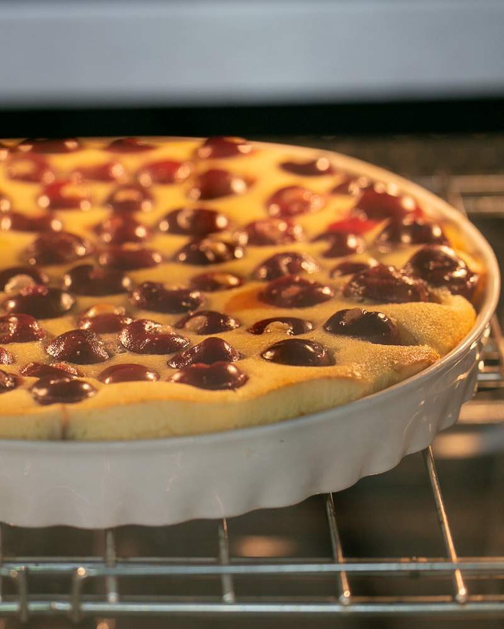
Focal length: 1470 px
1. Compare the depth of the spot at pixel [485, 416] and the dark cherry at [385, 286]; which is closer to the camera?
the dark cherry at [385, 286]
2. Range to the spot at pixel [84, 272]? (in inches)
17.9 in
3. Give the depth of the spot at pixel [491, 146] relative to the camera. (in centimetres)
57.1 cm
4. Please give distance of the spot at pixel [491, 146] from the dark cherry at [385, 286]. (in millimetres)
149 mm
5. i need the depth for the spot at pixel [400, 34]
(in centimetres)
33.8 cm
